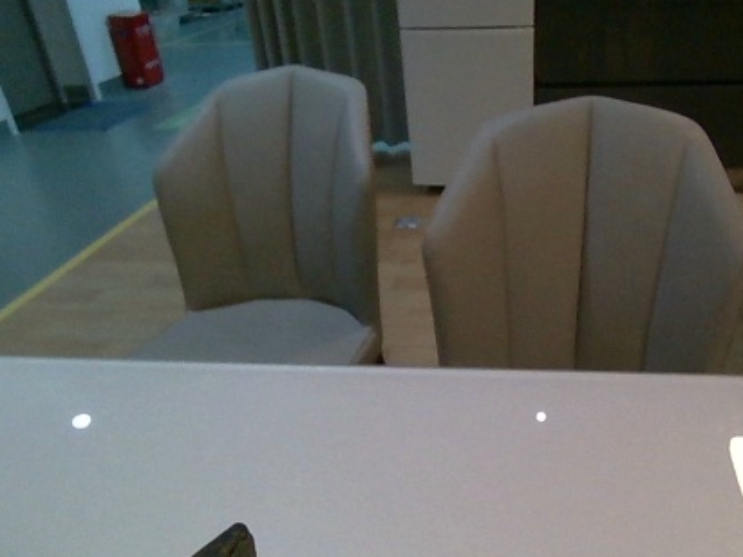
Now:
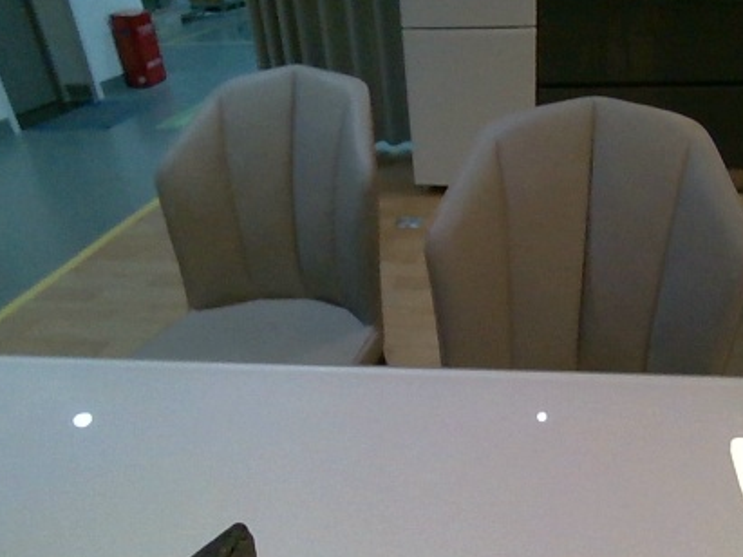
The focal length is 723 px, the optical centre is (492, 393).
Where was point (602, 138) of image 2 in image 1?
[600, 137]
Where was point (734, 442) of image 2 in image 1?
[733, 440]
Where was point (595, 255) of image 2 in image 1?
[593, 255]
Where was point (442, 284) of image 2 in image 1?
[439, 284]
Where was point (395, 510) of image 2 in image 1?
[393, 510]
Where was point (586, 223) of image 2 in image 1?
[584, 222]
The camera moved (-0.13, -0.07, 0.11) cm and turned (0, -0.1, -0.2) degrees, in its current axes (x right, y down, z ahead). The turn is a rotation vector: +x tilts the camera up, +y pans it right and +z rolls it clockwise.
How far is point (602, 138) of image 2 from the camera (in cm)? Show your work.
Match in image 1: (600, 137)
Lens distortion: small
Corrected for the turn = (600, 137) rotated by (0, 0.1, 0.2) degrees = (602, 137)
Parallax in y = 137 − 138 = -1 px, too small to triangulate
Depth ≈ 99.3 cm
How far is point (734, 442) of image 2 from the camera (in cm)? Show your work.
Match in image 1: (733, 440)
Lens distortion: small
Corrected for the turn = (733, 440) rotated by (0, 0.1, 0.2) degrees = (734, 441)
Parallax in y = 441 − 442 = -1 px, too small to triangulate
Depth ≈ 71.6 cm
